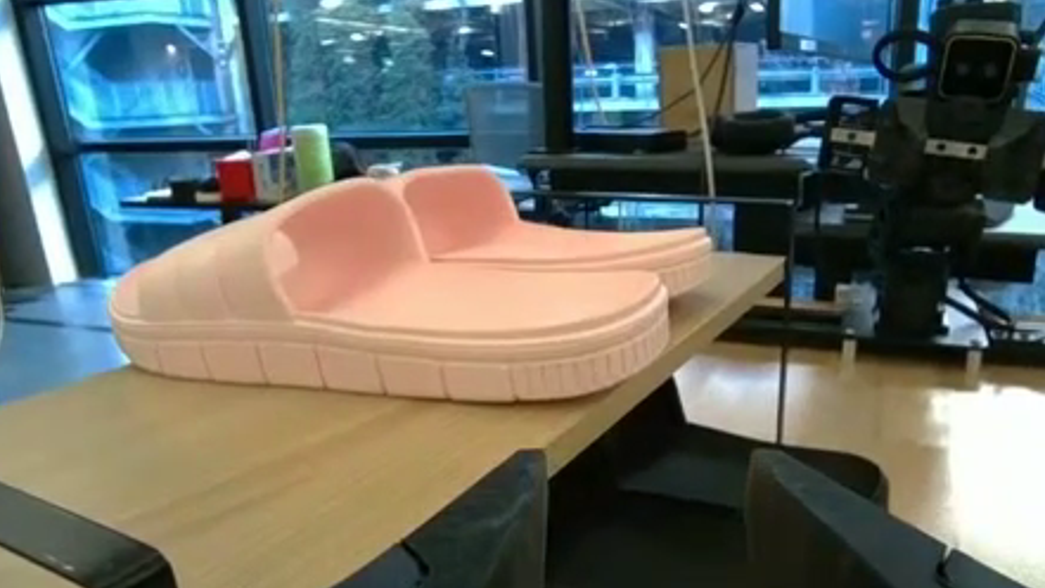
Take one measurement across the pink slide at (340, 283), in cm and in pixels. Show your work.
True size ≈ 20.4 cm
Endpoints: (139, 267), (663, 310)
Size in pixels = √((663 - 139)² + (310 - 267)²) = 526 px
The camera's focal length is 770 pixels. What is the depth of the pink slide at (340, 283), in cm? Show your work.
Depth = focal length × true size / size in pixels = 770 × 20.4 / 526 = 29.9 cm
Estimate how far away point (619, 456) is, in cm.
47.2
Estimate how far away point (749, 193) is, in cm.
103.3
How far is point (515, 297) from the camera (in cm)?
28.8
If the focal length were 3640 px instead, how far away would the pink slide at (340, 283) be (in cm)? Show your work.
Depth = focal length × true size / size in pixels = 3640 × 20.4 / 526 = 141.2 cm
